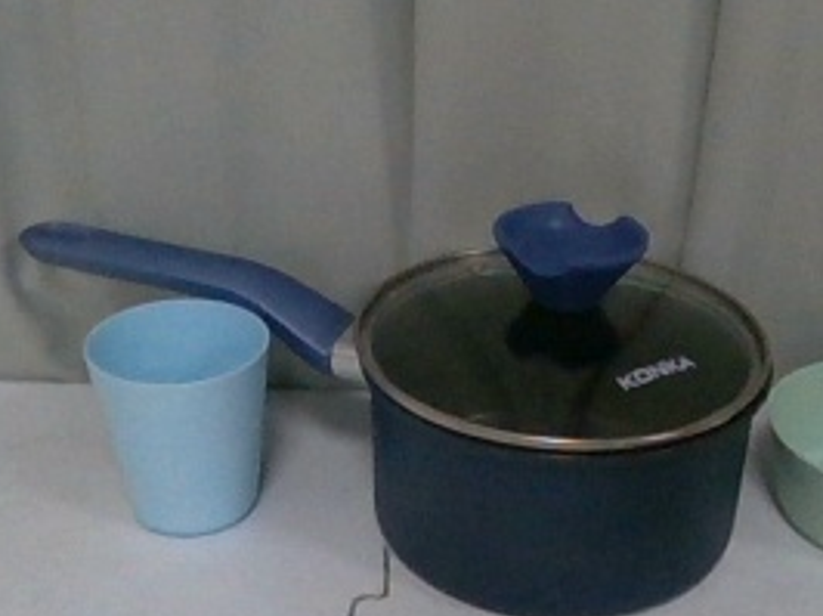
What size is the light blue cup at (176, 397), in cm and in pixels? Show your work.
Real span ≈ 10.3 cm
Edge pixels: (176, 301), (176, 533)
Span in pixels = 533 − 301 = 232 px
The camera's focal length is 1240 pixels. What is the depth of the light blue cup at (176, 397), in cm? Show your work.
Depth = focal length × real span ÷ span in pixels = 1240 × 10.3 ÷ 232 = 55.1 cm
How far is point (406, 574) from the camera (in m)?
0.53
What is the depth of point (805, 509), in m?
0.54
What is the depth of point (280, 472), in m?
0.59
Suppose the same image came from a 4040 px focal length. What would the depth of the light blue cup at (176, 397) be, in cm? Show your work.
Depth = focal length × real span ÷ span in pixels = 4040 × 10.3 ÷ 232 = 179.4 cm
